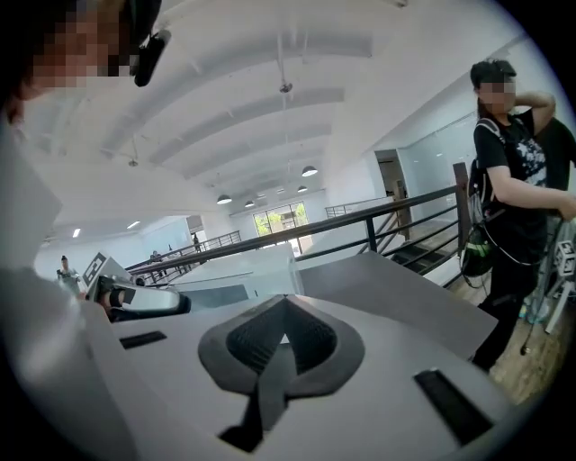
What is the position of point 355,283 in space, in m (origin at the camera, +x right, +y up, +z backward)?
(0.330, -0.250, -0.586)

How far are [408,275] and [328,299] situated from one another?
1.251 feet

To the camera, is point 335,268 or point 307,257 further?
point 307,257

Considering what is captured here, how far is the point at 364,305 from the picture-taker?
42.8 centimetres

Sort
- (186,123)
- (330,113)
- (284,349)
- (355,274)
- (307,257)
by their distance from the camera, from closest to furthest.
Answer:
1. (284,349)
2. (355,274)
3. (307,257)
4. (186,123)
5. (330,113)

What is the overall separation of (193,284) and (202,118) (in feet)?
12.51

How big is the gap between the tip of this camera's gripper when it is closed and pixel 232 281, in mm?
305

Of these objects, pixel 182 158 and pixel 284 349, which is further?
pixel 182 158

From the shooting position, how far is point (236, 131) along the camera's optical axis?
3129mm

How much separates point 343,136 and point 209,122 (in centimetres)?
383.0

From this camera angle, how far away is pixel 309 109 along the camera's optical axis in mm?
2851

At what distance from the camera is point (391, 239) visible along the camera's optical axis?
7.574 ft

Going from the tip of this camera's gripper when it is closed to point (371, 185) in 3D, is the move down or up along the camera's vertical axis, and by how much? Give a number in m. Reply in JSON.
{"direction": "up", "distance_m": 1.375}

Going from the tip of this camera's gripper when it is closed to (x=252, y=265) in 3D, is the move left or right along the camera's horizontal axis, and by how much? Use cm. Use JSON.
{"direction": "left", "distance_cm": 9.6}

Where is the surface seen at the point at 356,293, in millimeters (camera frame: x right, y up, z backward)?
(303, -266, -514)

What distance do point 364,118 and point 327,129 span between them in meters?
1.67

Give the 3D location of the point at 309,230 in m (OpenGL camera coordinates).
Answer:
(0.170, 0.000, -0.988)

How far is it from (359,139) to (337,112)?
1113 mm

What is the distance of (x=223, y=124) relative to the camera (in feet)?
9.19

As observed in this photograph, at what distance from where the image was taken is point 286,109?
2.74 metres

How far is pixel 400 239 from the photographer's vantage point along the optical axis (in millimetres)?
2333

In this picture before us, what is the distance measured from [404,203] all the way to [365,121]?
9.479 ft

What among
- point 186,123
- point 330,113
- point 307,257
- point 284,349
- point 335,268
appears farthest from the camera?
point 330,113

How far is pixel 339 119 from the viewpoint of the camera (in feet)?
10.53

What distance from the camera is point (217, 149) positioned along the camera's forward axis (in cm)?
366.0

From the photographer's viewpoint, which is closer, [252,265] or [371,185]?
[252,265]

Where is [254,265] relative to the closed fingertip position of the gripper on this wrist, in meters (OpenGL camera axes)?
(-0.091, -0.053, -0.302)
